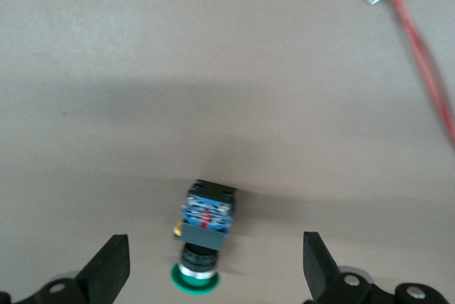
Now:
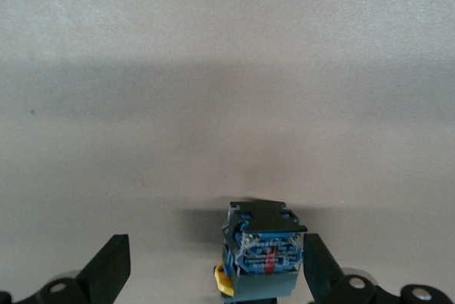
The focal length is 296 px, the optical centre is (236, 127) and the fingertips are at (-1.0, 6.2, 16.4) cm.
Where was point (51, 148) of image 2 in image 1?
[74, 140]
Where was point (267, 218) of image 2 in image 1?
[212, 190]
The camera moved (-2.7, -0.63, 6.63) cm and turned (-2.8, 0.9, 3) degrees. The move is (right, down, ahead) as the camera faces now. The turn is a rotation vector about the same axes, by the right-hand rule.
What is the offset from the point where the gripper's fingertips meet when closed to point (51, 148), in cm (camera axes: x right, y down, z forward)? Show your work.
Same point in image 1: (74, 140)
Lens distortion: small
Corrected for the turn = (74, 140) rotated by (2.8, -0.9, -3) degrees = (69, 134)
Disparity in x = 69 - 51 = 18 px
Pixels from centre = 69 - 236 = -167 px
Depth = (focal length * move right - pixels from centre * move ahead) / disparity = (296 * (-2.7) - (-167) * 6.63) / 18 = (-799.2 - (-1107.21)) / 18 = 308.01 / 18 = 17.1 cm
Right of the camera = (x - centre x) * depth / focal length = (51 - 236) * 17.1 / 296 = -10.7 cm
Down from the camera = (y - centre y) * depth / focal length = (148 - 127) * 17.1 / 296 = 1.2 cm
Offset = (right, down, depth) - fingertips = (-10.7, 1.2, 17.1) - (-1.0, 6.2, 16.4) = (-9.7, -5.0, 0.7) cm
Would the fingertips close on that exact spot? no
